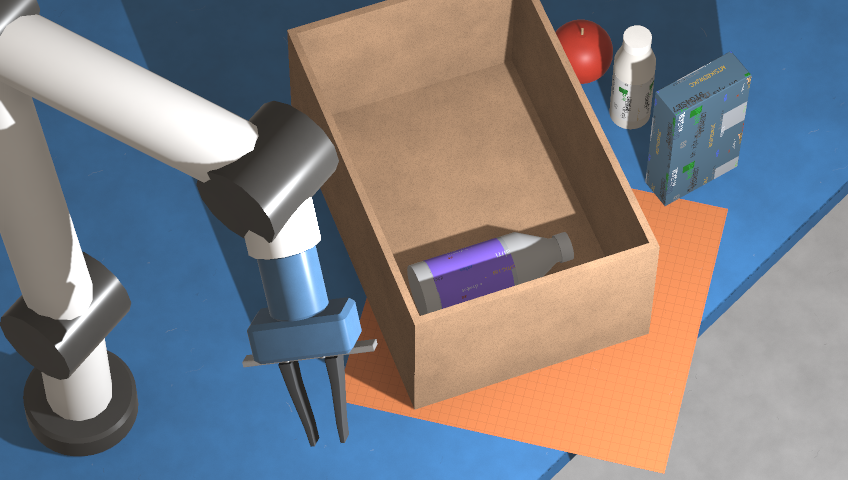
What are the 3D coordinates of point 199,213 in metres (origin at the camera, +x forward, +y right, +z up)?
(3.418, -0.239, 0.028)

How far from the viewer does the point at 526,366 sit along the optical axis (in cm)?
330.2

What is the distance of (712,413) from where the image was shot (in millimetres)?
4045

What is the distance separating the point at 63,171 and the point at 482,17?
1.570ft

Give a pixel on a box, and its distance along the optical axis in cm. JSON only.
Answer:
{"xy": [697, 128], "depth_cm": 332.8}

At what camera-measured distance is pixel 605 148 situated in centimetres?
325.9

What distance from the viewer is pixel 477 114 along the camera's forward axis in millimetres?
3483

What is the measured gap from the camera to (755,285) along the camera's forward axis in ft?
13.60

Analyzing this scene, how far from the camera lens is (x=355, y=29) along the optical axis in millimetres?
3366

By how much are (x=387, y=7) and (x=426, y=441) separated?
1.501 ft

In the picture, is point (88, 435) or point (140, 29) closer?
point (88, 435)

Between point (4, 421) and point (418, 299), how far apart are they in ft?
1.45

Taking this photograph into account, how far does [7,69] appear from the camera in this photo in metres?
2.77

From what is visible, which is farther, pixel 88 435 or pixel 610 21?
pixel 610 21

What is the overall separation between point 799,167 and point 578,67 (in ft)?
0.85

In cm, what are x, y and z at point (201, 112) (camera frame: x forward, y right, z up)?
(282.0, -19.5, 11.2)

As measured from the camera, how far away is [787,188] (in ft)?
11.28

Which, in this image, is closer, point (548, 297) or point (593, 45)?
point (548, 297)
